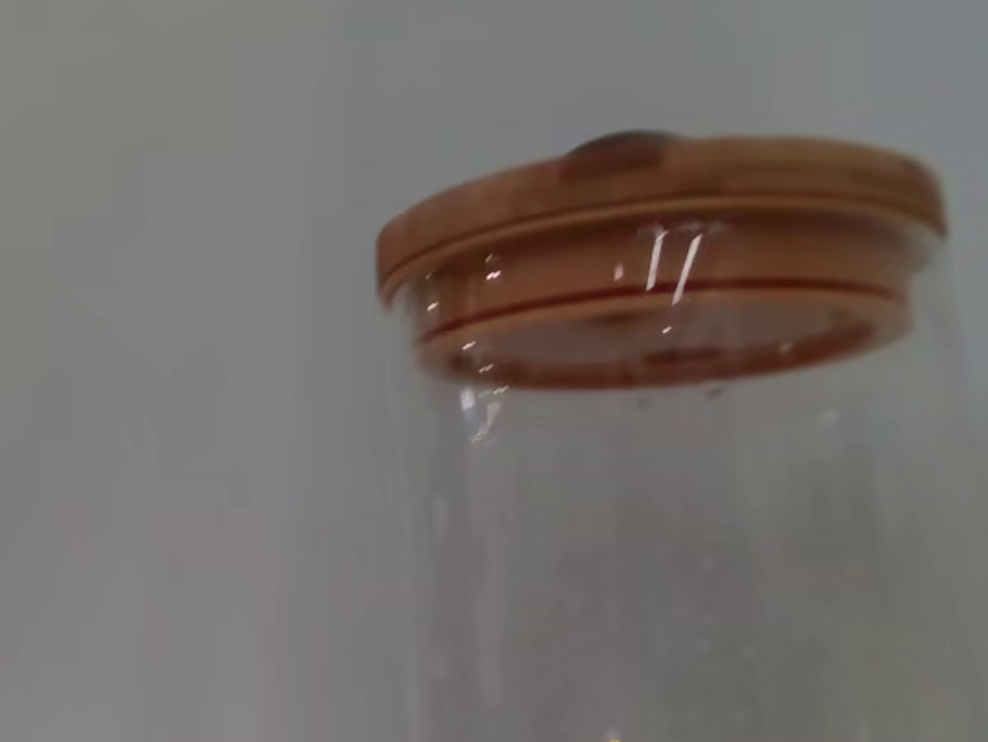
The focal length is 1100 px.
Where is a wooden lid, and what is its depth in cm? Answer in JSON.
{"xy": [658, 223], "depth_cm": 24.3}
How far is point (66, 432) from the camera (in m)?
0.659
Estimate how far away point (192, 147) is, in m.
0.612
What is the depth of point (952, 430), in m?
0.367
